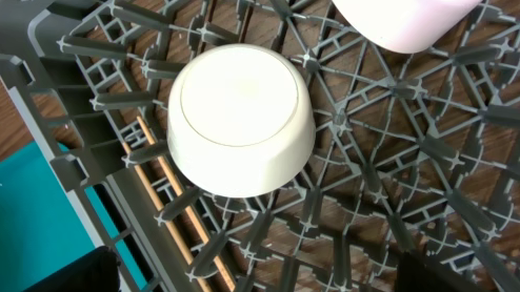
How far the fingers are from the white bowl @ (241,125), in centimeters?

13.8

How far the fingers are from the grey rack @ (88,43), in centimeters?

26.8

